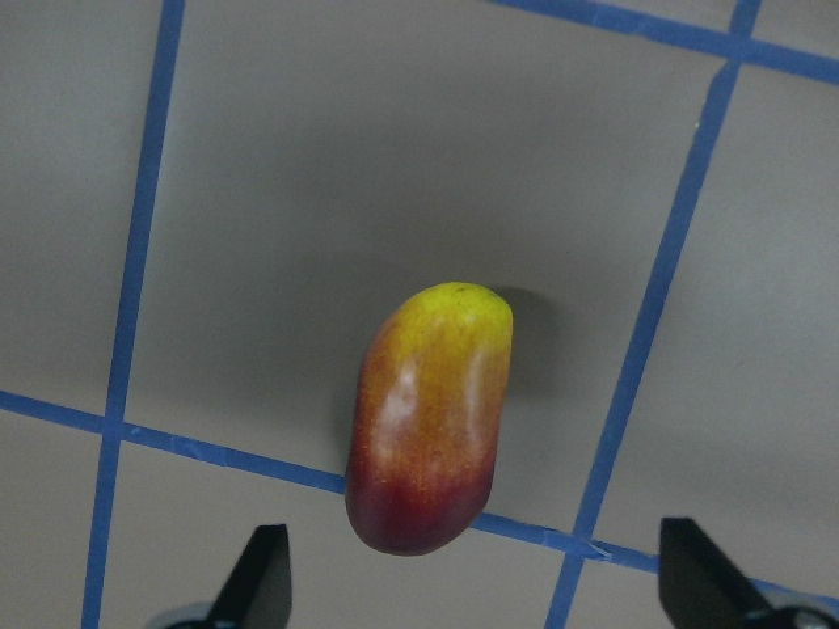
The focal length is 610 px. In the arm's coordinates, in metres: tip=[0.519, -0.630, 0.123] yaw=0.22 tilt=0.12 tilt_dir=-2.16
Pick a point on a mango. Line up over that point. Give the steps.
Mango: at (435, 367)
Spot straight below the gripper: (472, 427)
Offset right in the picture ≈ -0.014 m
Offset up in the picture ≈ 0.025 m
Picture right, in the arm's axes = (cos(yaw), sin(yaw)) = (cos(0.22), sin(0.22)) = (0.976, 0.218)
Picture up, in the arm's axes = (-sin(yaw), cos(yaw)) = (-0.218, 0.976)
Move = offset right × picture right + offset up × picture up = -0.014 × (0.976, 0.218) + 0.025 × (-0.218, 0.976) = (-0.019, 0.021) m
New position = tip + move = (0.519, -0.630) + (-0.019, 0.021) = (0.500, -0.609) m
Length of the move = √((-0.019)² + 0.021²) = 0.028 m
Lined up to begin with (within 0.02 m)? 0.028 ≥ 0.02, so no
